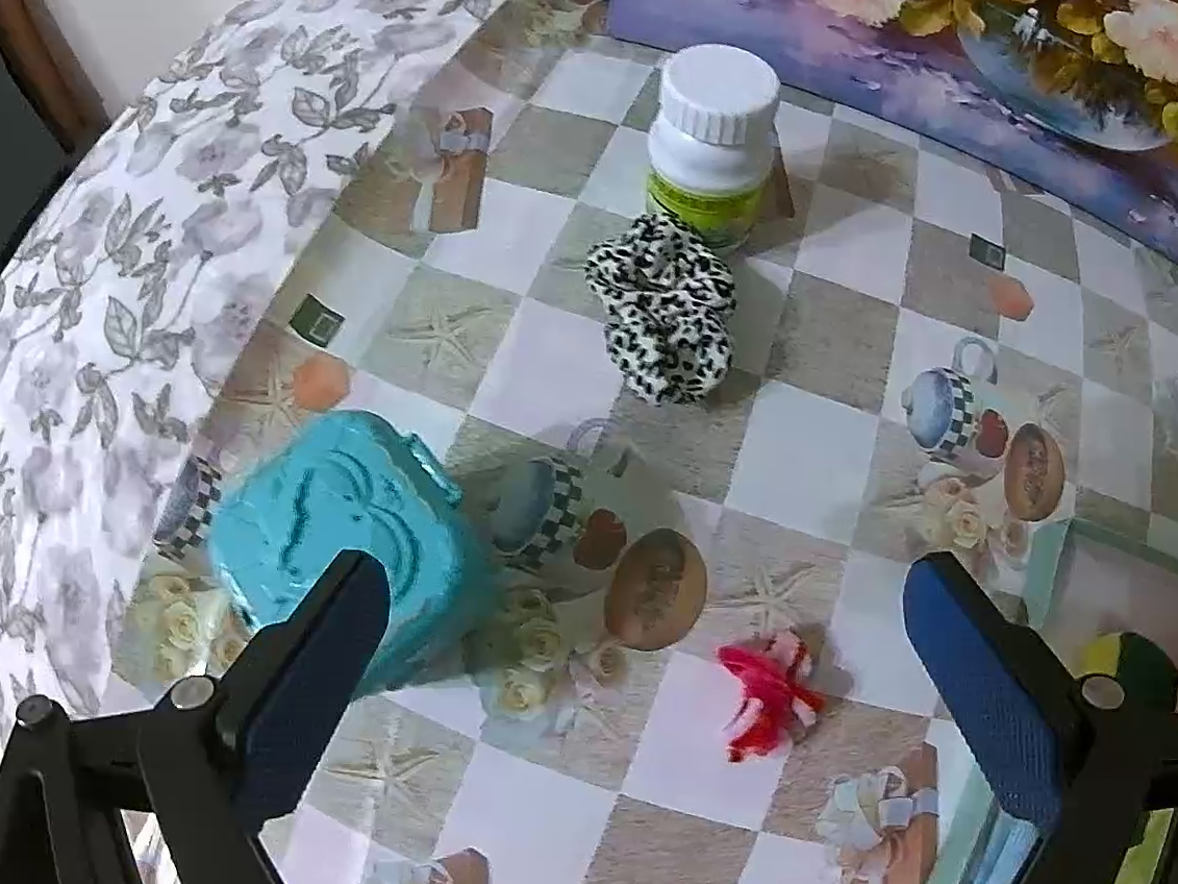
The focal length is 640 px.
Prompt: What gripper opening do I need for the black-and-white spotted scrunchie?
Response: roughly 5.8 cm

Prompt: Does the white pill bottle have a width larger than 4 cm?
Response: yes

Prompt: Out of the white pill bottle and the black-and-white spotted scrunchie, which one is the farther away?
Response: the black-and-white spotted scrunchie

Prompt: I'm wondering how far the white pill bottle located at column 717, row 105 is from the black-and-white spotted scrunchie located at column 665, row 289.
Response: roughly 8.6 cm

